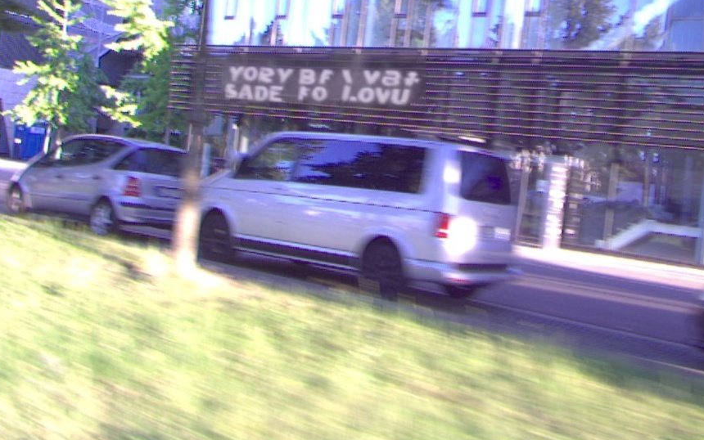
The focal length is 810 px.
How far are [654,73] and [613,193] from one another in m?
3.06

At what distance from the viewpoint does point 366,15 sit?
25.4 m

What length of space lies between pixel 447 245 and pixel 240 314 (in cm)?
252

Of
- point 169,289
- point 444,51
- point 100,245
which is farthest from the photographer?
point 444,51

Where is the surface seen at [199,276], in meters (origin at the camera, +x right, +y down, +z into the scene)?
(-1.72, 0.63, 9.96)

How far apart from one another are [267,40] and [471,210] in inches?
896

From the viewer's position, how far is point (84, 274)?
31.8 ft

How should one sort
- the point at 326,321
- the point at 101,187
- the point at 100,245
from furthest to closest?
the point at 101,187, the point at 100,245, the point at 326,321

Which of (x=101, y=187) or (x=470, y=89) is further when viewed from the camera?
(x=470, y=89)

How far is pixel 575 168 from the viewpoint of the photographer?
2190 centimetres

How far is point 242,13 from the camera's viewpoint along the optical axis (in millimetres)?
29594

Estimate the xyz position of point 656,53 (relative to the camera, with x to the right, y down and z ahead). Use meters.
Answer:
(8.70, -4.62, 22.01)

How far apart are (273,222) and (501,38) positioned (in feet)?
43.1

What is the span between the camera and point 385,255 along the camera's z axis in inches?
386

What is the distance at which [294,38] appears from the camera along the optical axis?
91.3 feet

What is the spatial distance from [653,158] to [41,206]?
15.4m

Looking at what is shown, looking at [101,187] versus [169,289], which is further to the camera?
[101,187]

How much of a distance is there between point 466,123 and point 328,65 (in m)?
4.59

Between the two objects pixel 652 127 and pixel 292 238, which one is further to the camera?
pixel 652 127

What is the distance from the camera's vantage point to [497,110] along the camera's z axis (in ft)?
81.8

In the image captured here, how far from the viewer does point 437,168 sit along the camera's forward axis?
9.37m

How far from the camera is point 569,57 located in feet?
67.3

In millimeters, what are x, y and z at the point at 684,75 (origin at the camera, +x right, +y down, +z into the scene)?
(8030, -3375, 18461)
